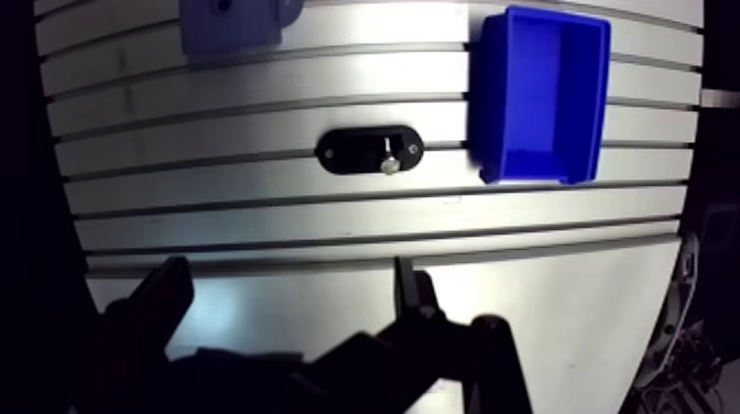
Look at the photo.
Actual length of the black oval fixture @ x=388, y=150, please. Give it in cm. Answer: approx. 10.4 cm
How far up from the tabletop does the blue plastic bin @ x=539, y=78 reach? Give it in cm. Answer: approx. 7.6 cm
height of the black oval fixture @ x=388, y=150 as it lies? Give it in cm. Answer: approx. 4.9 cm
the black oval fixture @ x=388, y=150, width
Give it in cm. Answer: approx. 4.3 cm
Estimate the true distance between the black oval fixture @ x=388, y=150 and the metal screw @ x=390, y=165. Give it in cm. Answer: approx. 2.6 cm
